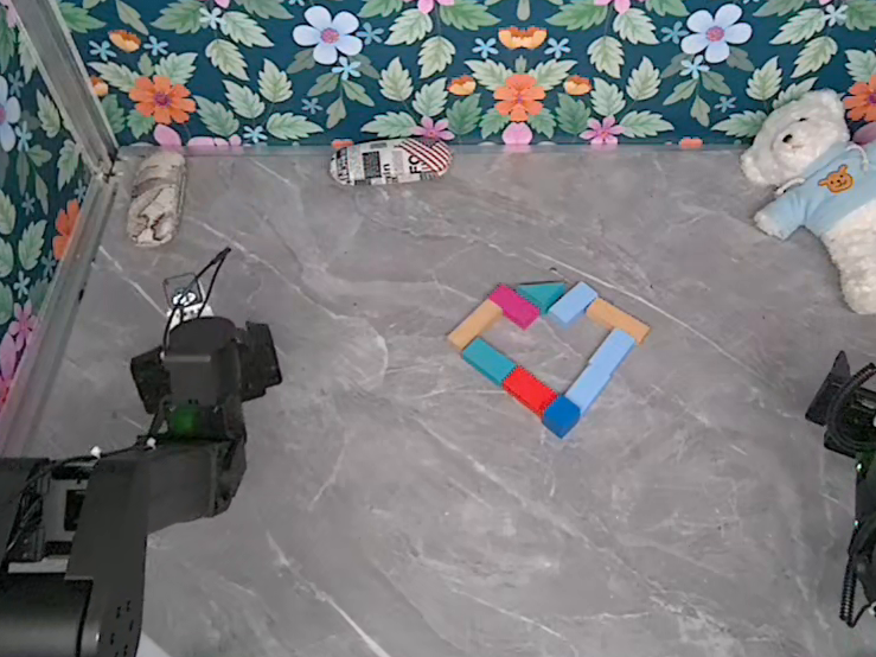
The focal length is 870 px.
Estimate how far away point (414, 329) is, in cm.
104.3
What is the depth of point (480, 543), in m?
0.884
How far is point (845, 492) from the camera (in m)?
0.912
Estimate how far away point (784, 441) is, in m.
0.949
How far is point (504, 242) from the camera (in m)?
1.125
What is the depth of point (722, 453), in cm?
94.1
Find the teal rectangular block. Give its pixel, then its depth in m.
(483, 353), 1.017 m
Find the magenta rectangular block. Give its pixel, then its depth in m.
(516, 307), 1.050 m
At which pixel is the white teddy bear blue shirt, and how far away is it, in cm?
(836, 182), 107.2 cm
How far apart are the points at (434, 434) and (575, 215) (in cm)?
36.6
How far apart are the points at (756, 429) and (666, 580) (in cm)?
20.8
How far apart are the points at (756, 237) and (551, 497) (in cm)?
45.1
